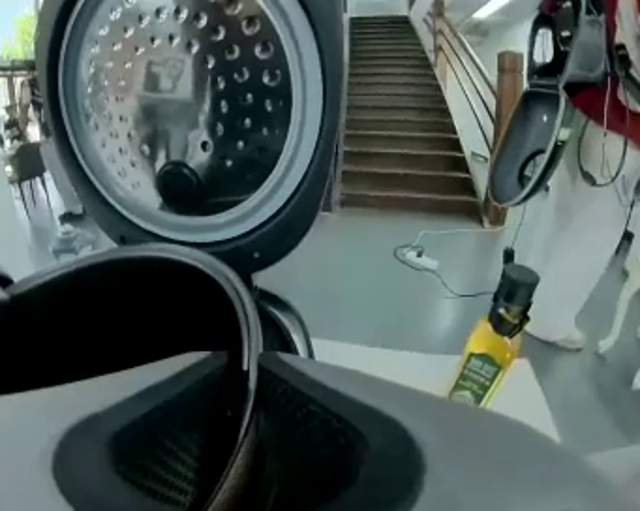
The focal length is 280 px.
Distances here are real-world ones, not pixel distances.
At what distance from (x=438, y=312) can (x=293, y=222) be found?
138.7cm

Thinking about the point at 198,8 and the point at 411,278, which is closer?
the point at 198,8

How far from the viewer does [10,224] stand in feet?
2.206

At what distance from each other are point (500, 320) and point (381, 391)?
0.230m

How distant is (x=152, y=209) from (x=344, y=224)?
6.403 ft

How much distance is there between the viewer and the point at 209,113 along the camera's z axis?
0.170 meters

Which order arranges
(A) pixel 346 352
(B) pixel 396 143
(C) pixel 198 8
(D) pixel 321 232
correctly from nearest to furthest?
(C) pixel 198 8
(A) pixel 346 352
(D) pixel 321 232
(B) pixel 396 143

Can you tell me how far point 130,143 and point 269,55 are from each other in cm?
14.0

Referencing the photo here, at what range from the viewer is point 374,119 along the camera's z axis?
9.313 ft

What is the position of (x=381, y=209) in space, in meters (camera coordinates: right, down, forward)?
(0.512, -0.366, 2.338)

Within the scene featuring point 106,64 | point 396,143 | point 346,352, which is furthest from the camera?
point 396,143

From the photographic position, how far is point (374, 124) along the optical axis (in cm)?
279.8

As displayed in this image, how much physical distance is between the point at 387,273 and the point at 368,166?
1.260 meters

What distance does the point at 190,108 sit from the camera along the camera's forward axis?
0.552 feet

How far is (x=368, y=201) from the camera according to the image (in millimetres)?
2367

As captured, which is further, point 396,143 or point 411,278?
point 396,143

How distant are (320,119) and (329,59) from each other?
3.5 cm

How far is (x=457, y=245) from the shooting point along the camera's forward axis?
6.275ft

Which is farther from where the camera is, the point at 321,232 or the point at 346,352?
the point at 321,232

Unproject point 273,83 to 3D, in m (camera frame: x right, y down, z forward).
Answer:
(-0.025, -0.106, 0.155)

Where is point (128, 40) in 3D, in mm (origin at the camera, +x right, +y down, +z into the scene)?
(-133, -157, 138)

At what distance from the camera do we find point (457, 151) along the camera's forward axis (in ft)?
8.473

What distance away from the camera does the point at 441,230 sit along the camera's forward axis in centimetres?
208.8
